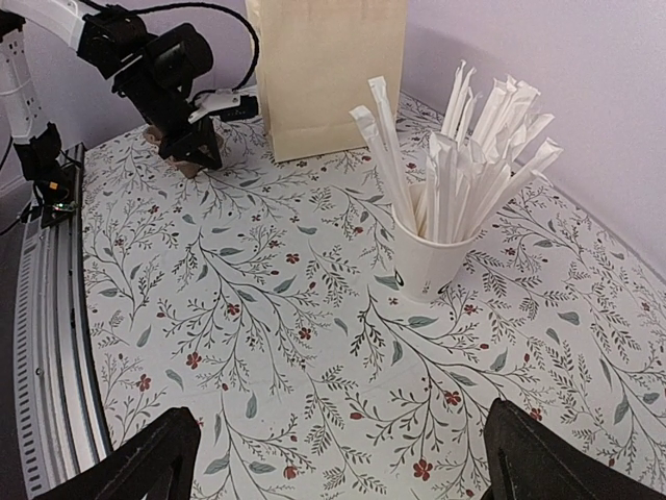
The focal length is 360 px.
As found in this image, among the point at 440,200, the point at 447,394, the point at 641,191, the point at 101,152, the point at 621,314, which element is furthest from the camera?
the point at 101,152

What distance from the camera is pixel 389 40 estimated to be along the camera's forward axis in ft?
1.490

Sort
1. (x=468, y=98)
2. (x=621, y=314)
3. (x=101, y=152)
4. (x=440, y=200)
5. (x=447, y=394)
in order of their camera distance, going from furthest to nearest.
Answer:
(x=101, y=152), (x=621, y=314), (x=447, y=394), (x=468, y=98), (x=440, y=200)

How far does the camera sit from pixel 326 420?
0.979 feet

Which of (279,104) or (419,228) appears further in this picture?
(279,104)

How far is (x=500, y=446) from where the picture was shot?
87mm

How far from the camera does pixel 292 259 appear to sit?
42.8 cm

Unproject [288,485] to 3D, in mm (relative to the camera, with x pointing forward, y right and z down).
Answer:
(258, -40, 206)

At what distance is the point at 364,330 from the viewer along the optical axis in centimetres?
36.1

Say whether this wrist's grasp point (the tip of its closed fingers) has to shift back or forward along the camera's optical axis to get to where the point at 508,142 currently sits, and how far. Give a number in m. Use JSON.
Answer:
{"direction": "forward", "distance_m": 0.094}

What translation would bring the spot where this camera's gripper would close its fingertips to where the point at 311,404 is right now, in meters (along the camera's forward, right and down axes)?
(0.216, -0.023, 0.094)

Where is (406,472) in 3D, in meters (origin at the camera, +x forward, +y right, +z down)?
(0.262, 0.062, 0.195)

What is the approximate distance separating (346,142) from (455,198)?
366mm

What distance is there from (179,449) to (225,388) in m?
0.252

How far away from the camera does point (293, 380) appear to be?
12.86 inches

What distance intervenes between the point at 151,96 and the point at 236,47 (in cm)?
50.9

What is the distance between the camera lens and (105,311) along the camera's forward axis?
38.0cm

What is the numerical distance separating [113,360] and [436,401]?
0.350m

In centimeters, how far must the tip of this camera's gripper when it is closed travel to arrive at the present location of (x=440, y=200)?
17.9

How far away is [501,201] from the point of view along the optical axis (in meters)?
0.240

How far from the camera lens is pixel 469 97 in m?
0.278

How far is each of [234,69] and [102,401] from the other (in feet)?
2.664

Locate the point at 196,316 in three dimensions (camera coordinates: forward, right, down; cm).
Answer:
(37.7, -15.7, 7.8)

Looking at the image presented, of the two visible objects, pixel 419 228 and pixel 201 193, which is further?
pixel 201 193

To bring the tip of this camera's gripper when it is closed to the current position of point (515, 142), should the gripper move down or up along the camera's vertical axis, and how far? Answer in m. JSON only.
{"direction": "up", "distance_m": 0.116}

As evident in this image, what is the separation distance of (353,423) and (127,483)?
0.268 metres

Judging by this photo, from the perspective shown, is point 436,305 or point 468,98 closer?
point 468,98
